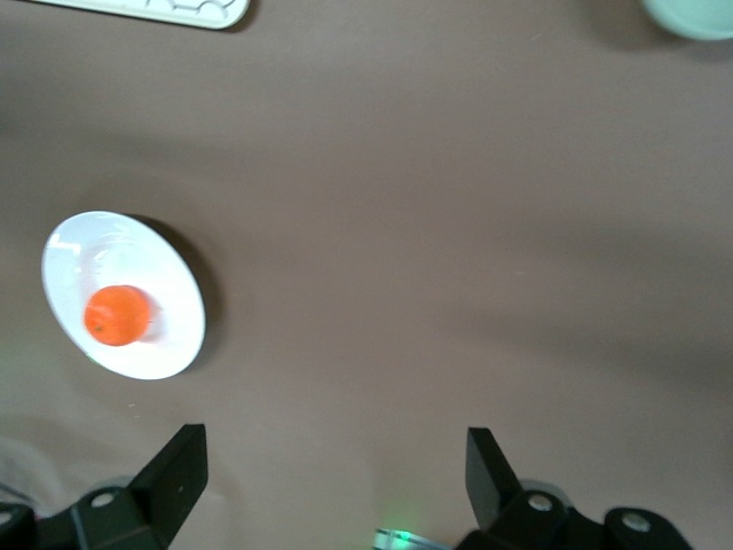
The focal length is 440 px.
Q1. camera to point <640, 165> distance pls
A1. around 0.389m

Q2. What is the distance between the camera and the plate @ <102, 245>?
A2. around 0.541m

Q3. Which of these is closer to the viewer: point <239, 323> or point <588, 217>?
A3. point <588, 217>

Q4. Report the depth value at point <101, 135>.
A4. around 0.503m

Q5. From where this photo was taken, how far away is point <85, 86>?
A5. around 0.485m

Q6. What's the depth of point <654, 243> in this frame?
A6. around 0.409m

